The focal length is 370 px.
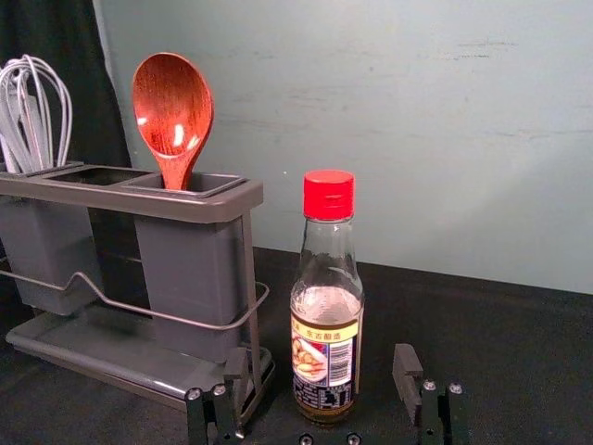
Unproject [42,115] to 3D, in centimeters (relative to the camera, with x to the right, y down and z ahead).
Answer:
(-18.8, -8.0, 26.7)

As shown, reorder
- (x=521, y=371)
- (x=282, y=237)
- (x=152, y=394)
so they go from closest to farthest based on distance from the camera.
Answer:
(x=152, y=394), (x=521, y=371), (x=282, y=237)

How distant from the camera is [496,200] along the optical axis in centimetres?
68.7

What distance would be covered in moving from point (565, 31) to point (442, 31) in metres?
0.181

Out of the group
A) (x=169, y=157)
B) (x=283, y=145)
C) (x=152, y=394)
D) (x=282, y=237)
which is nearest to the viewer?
(x=169, y=157)

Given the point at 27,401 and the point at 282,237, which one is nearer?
the point at 27,401

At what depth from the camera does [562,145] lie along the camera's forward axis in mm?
618

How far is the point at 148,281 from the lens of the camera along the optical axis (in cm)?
24.2

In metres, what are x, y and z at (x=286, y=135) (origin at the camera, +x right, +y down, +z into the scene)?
(-0.019, -0.187, 0.782)

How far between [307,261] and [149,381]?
155 mm

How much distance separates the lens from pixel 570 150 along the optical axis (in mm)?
617

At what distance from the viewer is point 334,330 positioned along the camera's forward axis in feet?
0.707

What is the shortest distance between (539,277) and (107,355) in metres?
0.754

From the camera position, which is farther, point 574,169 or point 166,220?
point 574,169

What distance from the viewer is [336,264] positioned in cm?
21.2

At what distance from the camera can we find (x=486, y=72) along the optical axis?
62.0 cm

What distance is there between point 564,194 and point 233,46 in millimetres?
691

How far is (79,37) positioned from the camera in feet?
2.626

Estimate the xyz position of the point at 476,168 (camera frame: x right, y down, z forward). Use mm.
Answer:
(338, -103, 678)

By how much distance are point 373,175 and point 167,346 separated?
0.581m

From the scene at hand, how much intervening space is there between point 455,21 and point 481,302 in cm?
48.6

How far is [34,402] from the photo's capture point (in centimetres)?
26.8

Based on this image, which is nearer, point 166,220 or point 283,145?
point 166,220
